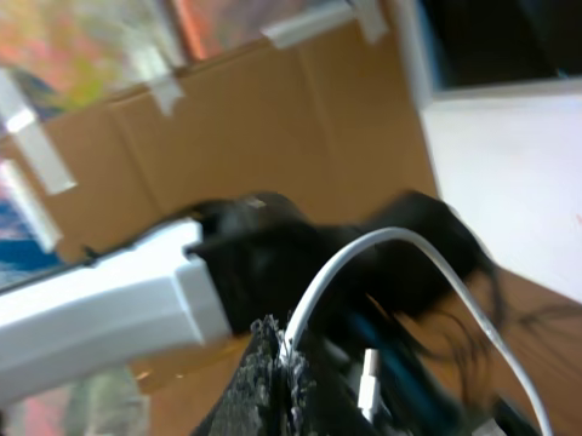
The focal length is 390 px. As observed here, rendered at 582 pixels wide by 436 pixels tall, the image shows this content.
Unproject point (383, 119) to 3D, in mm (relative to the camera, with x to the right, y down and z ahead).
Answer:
(205, -219, 881)

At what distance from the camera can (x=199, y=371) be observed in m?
0.885

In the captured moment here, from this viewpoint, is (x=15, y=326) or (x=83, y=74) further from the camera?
(x=83, y=74)

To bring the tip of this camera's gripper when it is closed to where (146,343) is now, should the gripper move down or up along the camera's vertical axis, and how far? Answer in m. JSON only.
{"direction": "down", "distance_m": 0.030}

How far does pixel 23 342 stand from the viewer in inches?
7.12

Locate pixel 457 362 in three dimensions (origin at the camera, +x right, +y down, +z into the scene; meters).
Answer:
(0.281, 0.245, 0.675)

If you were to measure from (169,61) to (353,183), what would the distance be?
1.512 feet

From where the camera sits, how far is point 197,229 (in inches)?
8.32

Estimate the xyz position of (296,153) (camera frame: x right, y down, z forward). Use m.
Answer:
(0.011, -0.138, 0.840)

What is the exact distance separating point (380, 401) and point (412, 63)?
0.820 meters

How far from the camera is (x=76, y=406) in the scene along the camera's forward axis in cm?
84.9

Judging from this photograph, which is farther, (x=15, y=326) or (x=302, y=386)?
(x=15, y=326)

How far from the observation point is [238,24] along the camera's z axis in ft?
2.472

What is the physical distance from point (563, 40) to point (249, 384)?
29.92 inches

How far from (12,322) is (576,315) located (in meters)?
0.803

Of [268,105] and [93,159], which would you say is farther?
[268,105]

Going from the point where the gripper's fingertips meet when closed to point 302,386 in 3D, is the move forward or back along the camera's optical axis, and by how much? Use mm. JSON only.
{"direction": "back", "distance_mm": 31}

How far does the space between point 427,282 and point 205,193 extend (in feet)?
2.066

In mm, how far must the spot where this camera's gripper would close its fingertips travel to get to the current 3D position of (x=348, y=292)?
131

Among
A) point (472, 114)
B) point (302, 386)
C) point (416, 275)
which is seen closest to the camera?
point (302, 386)

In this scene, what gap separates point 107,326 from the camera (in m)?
0.190

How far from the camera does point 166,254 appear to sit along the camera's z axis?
0.635 feet

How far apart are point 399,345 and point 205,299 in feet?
0.372

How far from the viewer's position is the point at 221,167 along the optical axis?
801 mm

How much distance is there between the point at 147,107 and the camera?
28.95 inches

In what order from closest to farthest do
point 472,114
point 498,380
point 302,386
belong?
point 302,386, point 498,380, point 472,114

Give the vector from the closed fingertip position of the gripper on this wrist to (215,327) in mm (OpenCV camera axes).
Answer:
(-34, 21, 104)
